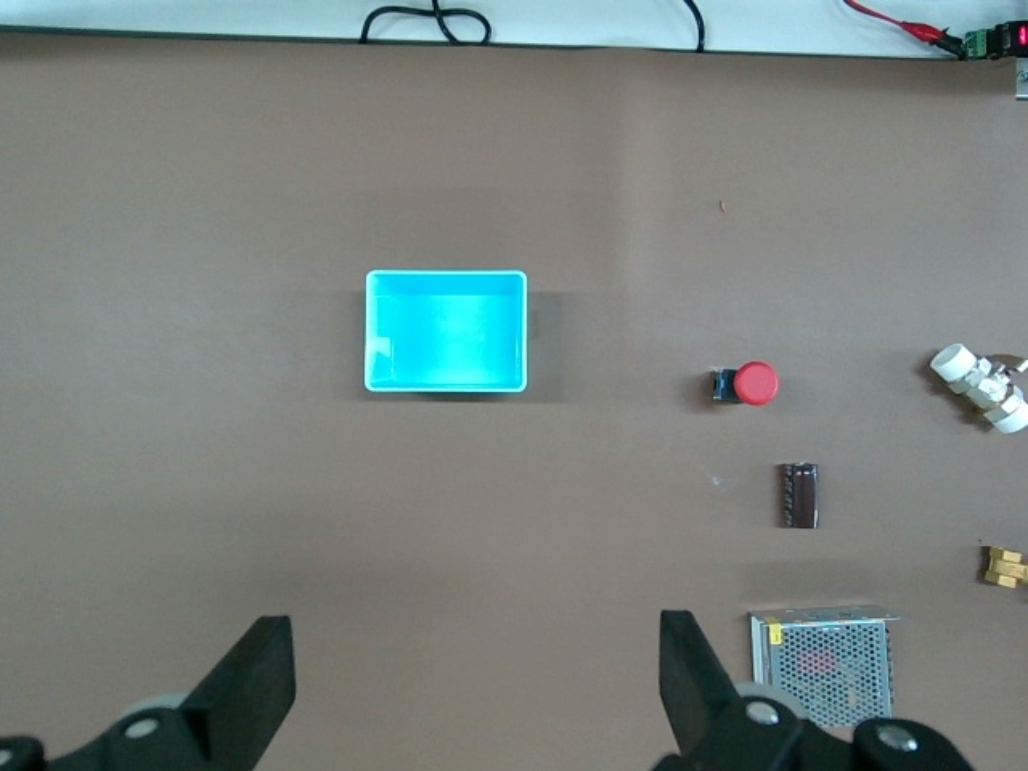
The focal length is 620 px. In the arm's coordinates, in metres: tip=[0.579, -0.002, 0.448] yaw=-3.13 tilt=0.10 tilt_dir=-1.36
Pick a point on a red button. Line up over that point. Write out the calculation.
Red button: pixel (750, 383)
Spot straight below the gripper: (520, 460)
Gap right in the image ~ 0.208 m
Gap up in the image ~ 0.072 m
Image right, in the arm's axes = (cos(yaw), sin(yaw)) = (cos(-3.13), sin(-3.13)) = (-1.000, -0.012)
Image up, in the arm's axes = (-sin(yaw), cos(yaw)) = (0.012, -1.000)
Move = gap right * image right + gap up * image up = 0.208 * (-1.000, -0.012) + 0.072 * (0.012, -1.000) = (-0.207, -0.074) m
Goal = tip + move = (0.579, -0.002) + (-0.207, -0.074) = (0.372, -0.076) m
Length of the move = sqrt((-0.207)**2 + (-0.074)**2) = 0.220 m
Lined up already (within 0.02 m)? 0.220 >= 0.02, so no
